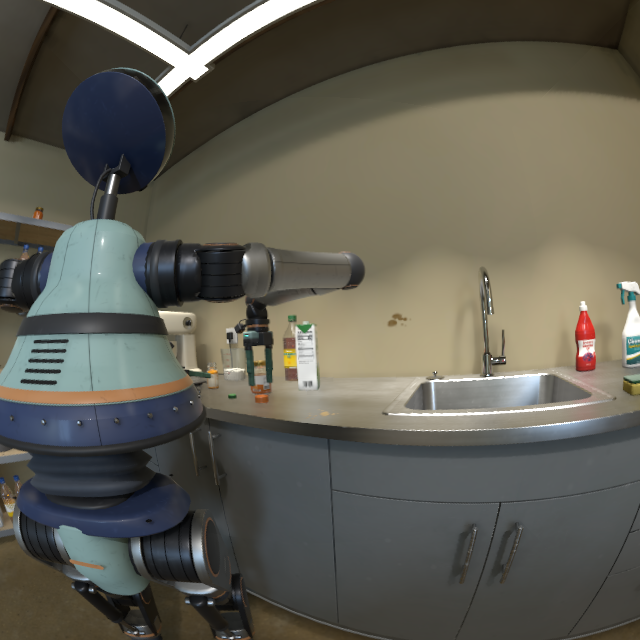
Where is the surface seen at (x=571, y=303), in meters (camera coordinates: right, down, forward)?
(0.929, -0.061, 0.757)

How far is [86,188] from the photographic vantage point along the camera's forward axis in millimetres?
1523

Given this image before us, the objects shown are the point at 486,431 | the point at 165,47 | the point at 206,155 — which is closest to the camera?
the point at 486,431

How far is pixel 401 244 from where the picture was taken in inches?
42.67

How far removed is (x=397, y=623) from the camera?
443 millimetres

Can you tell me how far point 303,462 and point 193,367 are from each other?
107.1 centimetres

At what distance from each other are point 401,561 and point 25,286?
95.4cm

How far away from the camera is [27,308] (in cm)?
33.2

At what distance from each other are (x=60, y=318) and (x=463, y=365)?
112.9 cm

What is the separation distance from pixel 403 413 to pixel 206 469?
63.8 centimetres

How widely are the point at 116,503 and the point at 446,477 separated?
0.55 meters

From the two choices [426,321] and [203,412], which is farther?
[426,321]

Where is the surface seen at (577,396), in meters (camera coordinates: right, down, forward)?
(0.642, 0.191, 0.482)

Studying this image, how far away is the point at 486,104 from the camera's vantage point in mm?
877

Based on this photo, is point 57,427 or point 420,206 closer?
point 57,427

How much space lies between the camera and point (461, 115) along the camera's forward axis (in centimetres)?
94.0

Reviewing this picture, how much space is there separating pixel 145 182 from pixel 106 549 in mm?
640

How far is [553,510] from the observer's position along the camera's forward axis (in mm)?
332

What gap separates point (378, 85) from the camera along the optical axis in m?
1.13

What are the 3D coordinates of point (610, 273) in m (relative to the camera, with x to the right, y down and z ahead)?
(1.110, -0.178, 0.665)

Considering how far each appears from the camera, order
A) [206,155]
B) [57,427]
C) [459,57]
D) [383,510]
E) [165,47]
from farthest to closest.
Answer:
[206,155] → [459,57] → [165,47] → [383,510] → [57,427]

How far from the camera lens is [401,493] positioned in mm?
489

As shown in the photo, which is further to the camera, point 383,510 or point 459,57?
point 459,57
